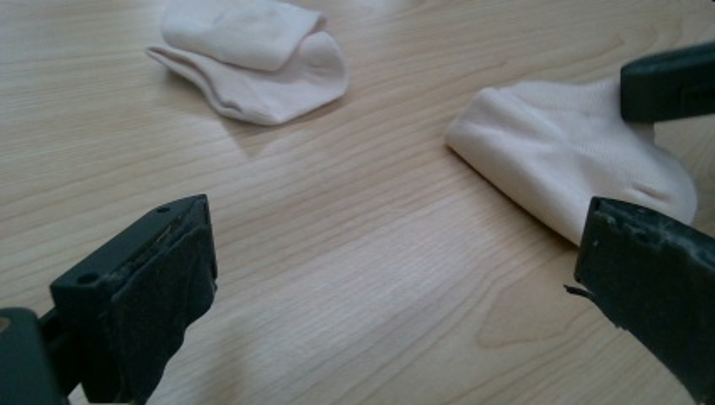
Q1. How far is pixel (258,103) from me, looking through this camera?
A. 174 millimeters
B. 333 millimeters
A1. A

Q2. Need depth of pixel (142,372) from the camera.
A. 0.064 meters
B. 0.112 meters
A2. A

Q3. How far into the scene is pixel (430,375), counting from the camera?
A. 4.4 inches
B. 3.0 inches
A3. A

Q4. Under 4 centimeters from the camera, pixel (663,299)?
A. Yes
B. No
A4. B

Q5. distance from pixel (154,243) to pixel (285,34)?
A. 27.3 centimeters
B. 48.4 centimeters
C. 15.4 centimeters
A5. C

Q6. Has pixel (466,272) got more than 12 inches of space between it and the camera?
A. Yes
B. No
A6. B

